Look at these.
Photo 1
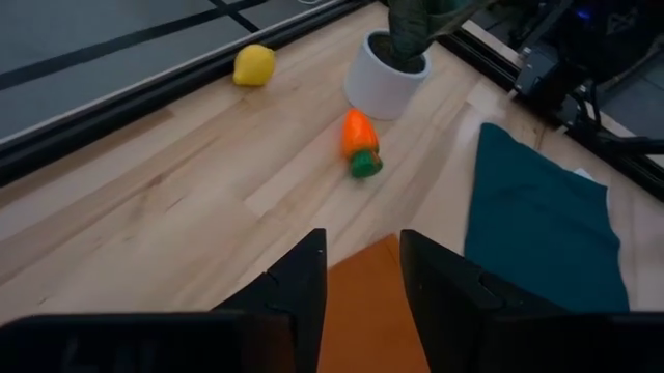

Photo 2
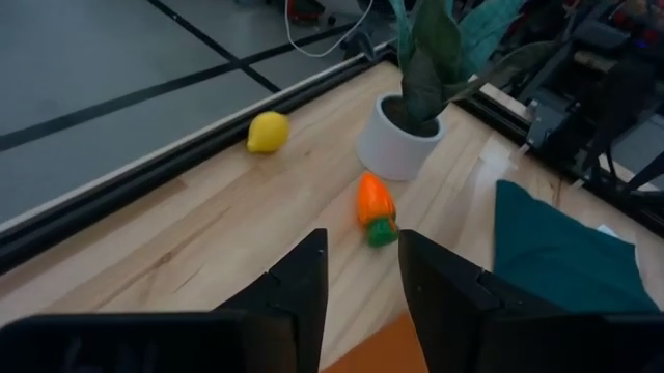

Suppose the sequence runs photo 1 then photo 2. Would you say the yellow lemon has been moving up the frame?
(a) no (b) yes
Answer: a
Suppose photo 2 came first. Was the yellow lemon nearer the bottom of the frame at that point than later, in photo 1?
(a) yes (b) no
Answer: a
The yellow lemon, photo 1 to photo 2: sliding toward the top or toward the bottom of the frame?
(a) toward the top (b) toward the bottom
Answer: b
